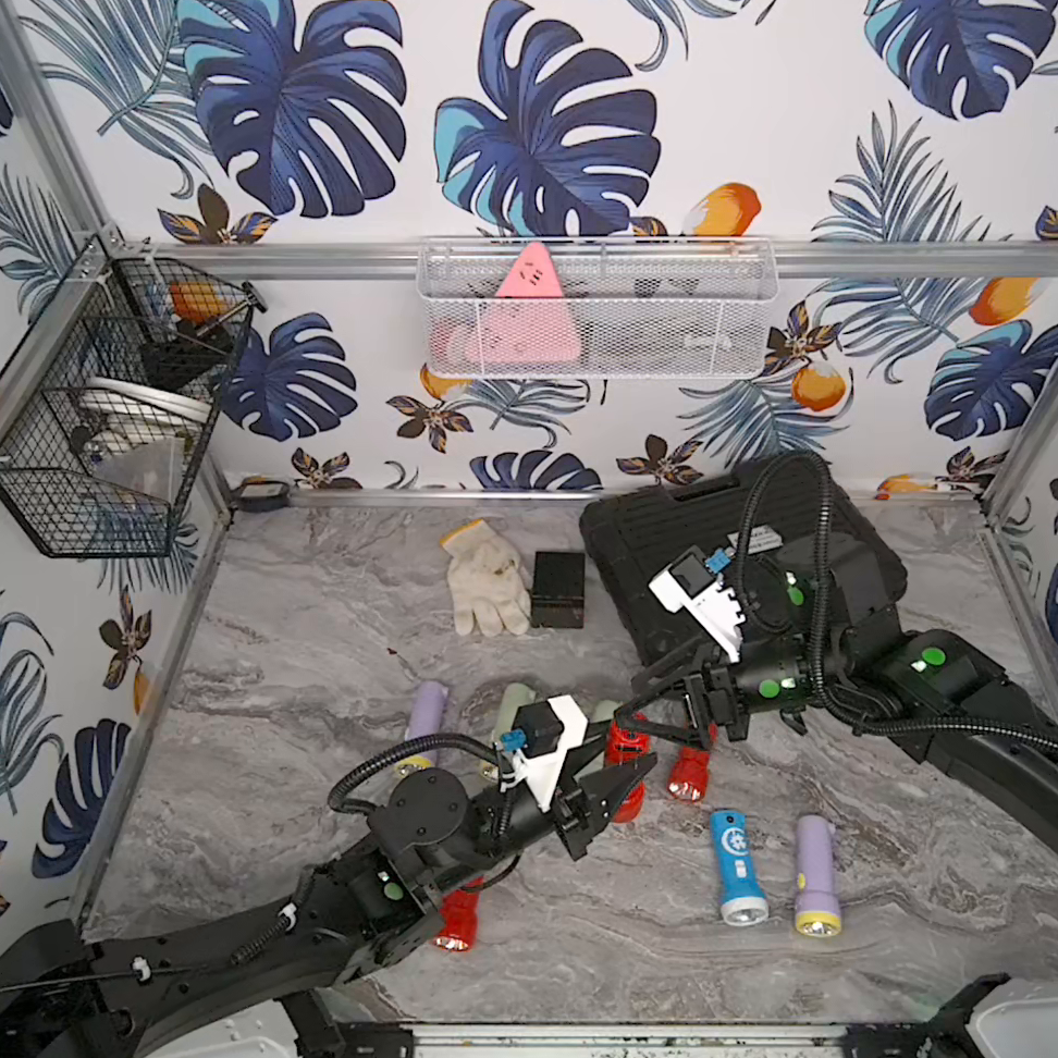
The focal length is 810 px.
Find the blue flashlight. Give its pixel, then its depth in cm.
(740, 884), 85.1 cm
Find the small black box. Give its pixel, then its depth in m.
(557, 577), 1.099 m
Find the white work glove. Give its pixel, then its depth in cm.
(490, 586), 112.4 cm
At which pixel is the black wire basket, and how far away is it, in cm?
(90, 437), 86.2 cm
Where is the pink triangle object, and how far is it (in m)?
(529, 314), 0.938 m
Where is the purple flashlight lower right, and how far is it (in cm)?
(815, 911), 82.5 cm
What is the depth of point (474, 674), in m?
1.047
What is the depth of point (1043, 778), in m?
0.487
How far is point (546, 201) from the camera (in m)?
0.922
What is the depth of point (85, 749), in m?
0.938
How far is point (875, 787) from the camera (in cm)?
95.1
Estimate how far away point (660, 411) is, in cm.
116.3
